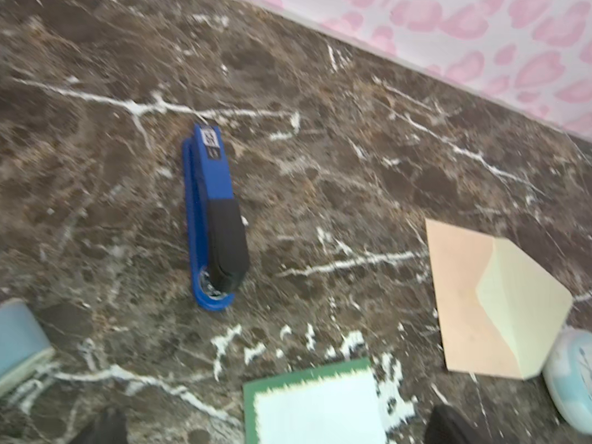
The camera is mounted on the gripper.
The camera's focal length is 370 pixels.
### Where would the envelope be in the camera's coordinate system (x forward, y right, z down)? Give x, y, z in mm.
(449, 278, 104)

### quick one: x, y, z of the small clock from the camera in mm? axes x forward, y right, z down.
(404, 339, 168)

